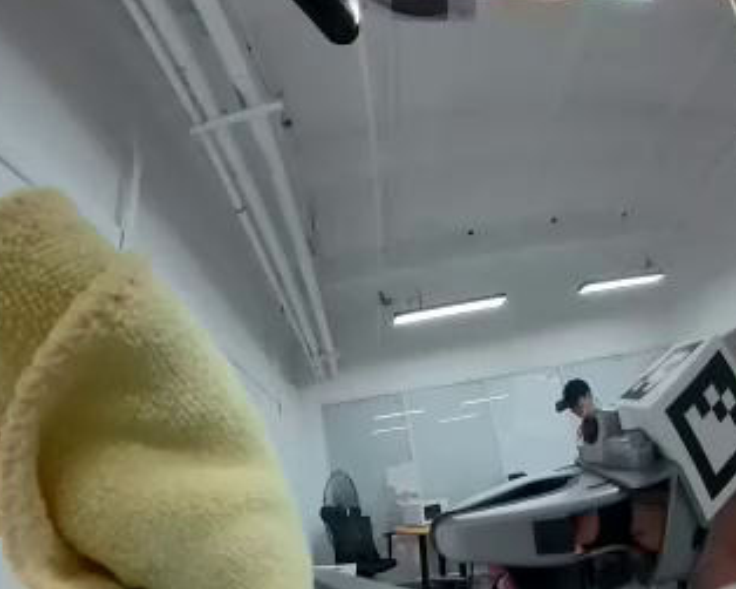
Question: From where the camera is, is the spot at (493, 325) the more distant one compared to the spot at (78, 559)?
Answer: yep

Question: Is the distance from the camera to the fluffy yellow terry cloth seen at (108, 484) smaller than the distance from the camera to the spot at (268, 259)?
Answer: yep

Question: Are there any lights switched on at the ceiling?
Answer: Yes, two long lights are glowing there.

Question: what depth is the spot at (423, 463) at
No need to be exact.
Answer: 4.3 meters

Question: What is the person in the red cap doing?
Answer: The cap the person is wearing is black, not red, and they seem to be looking downward.

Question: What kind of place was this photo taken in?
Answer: It was taken indoors, in a room with white walls, pipes along the ceiling and some office furniture.

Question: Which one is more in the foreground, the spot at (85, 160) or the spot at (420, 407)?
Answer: the spot at (85, 160)

